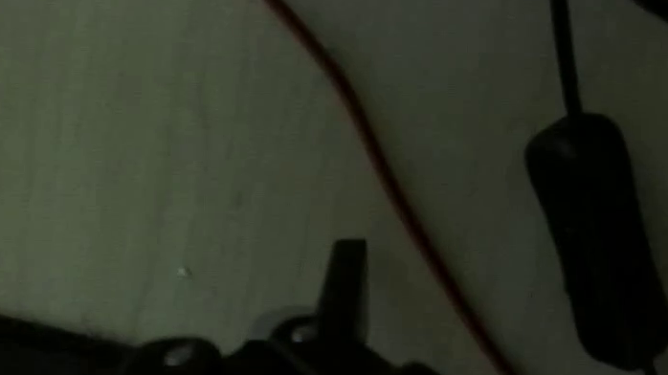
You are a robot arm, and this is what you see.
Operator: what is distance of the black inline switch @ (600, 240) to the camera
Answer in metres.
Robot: 0.153
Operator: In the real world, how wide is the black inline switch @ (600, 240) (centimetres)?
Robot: 1.9
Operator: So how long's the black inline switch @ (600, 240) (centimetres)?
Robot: 6.1
